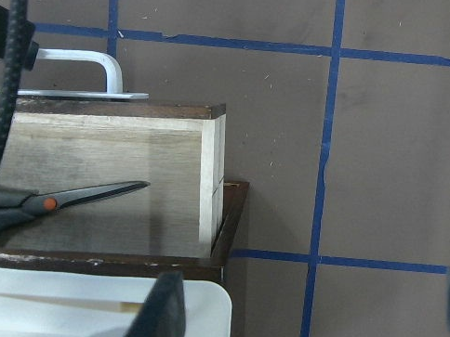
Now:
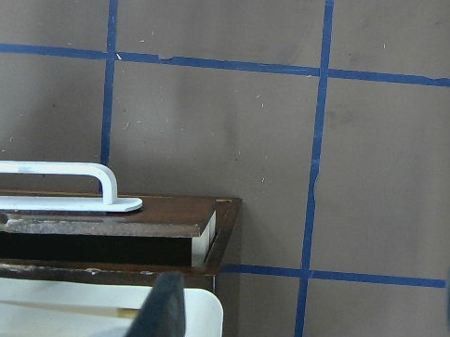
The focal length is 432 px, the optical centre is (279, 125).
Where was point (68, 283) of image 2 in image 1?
[69, 274]
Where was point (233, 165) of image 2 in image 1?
[241, 148]
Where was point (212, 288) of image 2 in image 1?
[220, 280]
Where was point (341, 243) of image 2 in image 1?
[351, 229]
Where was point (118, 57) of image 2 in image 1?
[120, 34]
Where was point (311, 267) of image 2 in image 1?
[320, 253]
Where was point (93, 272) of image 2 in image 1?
[95, 263]
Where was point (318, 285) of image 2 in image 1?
[327, 271]
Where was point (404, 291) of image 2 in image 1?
[415, 278]
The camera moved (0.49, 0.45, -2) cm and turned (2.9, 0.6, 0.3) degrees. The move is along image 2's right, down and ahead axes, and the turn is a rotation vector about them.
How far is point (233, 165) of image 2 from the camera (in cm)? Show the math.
Match in image 1: (241, 148)
Lens distortion: small
Corrected for the turn = (241, 148) rotated by (-2.9, -0.6, -0.3) degrees = (236, 170)
Disparity in y = 170 − 165 = 5 px, too small to triangulate
Depth ≈ 50.2 cm
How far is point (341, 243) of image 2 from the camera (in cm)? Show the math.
Match in image 1: (351, 229)
Lens distortion: small
Corrected for the turn = (351, 229) rotated by (-2.9, -0.6, -0.3) degrees = (348, 252)
Disparity in y = 252 − 243 = 9 px, too small to triangulate
Depth ≈ 51.0 cm
